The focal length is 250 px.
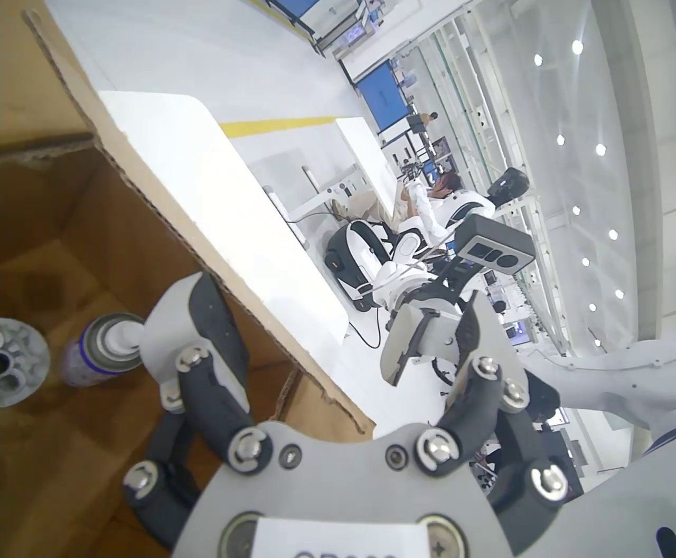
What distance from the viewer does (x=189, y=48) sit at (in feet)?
4.862

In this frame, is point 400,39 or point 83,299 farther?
point 400,39

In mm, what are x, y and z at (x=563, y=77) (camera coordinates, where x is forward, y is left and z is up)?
(4364, -4205, 3894)

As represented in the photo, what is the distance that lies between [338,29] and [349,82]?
1094mm

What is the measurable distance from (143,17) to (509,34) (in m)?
6.569

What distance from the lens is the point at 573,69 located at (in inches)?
161.07

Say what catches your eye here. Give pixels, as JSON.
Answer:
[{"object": "can", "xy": [101, 343]}]

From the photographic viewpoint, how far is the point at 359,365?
6.240 ft

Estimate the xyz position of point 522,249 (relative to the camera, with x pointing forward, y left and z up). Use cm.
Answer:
(22.2, -15.8, 2.7)

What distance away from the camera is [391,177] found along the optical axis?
2048 mm

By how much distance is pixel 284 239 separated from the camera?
22.15 inches

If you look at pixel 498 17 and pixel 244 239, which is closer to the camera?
pixel 244 239

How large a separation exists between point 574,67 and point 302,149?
554.7 centimetres

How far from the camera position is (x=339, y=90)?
445.4cm

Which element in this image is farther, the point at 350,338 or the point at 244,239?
the point at 350,338

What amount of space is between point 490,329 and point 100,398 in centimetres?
32.2

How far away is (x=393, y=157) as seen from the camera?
2689mm

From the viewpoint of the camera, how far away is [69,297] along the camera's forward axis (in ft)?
0.690
